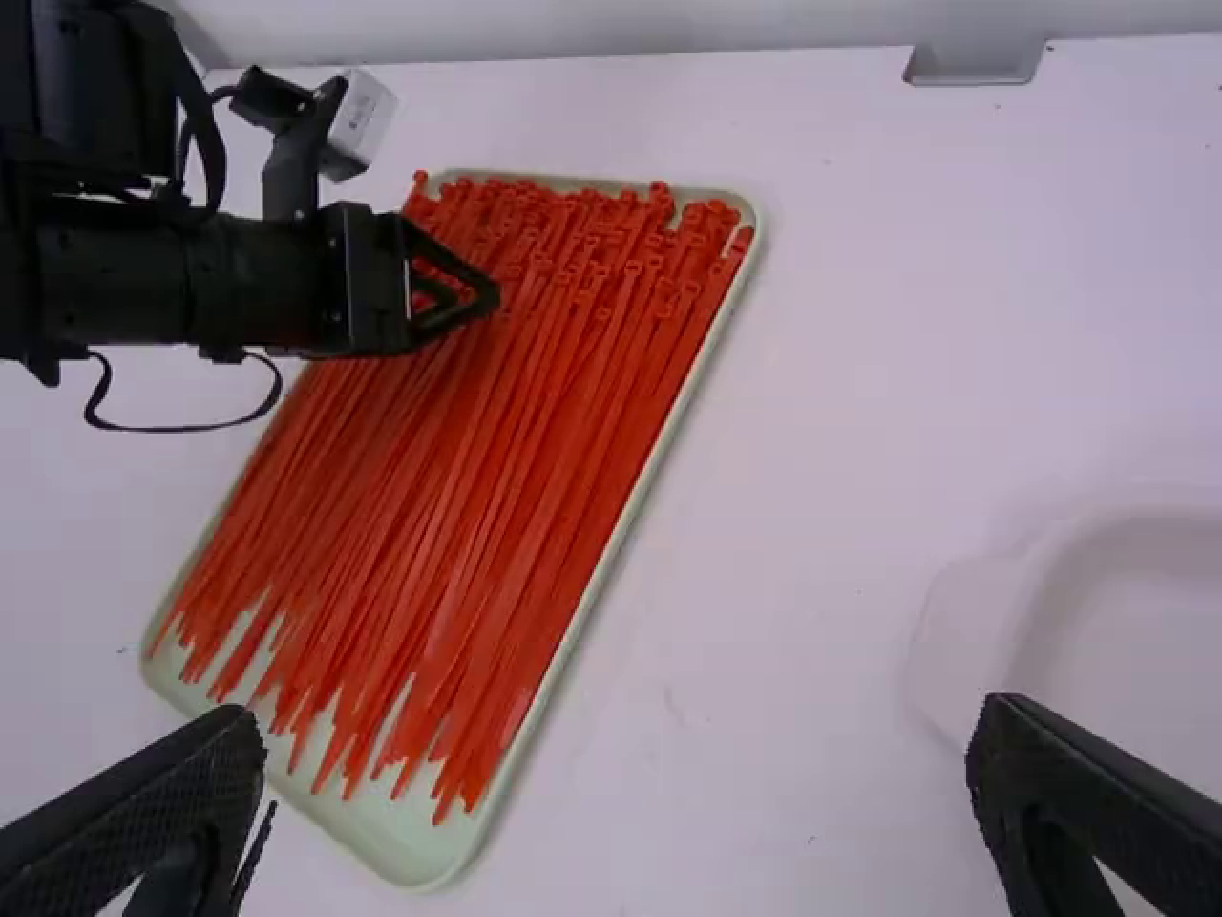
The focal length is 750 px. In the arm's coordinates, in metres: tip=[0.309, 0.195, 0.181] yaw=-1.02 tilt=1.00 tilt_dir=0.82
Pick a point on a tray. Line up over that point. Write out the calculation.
Tray: at (411, 862)
Going straight down, the gripper lands at: (848, 821)
Offset right in the image: about -0.186 m
Offset up in the image: about -0.012 m
Image right, in the arm's axes = (cos(yaw), sin(yaw)) = (cos(-1.02), sin(-1.02)) = (0.523, -0.852)
Image up, in the arm's axes = (-sin(yaw), cos(yaw)) = (0.852, 0.523)
Move = offset right * image right + offset up * image up = -0.186 * (0.523, -0.852) + (-0.012) * (0.852, 0.523) = (-0.108, 0.152) m
New position = tip + move = (0.309, 0.195) + (-0.108, 0.152) = (0.201, 0.347) m
Length of the move = sqrt((-0.108)^2 + 0.152^2) = 0.186 m
Already lined up (within 0.02 m)? 0.186 >= 0.02, so no
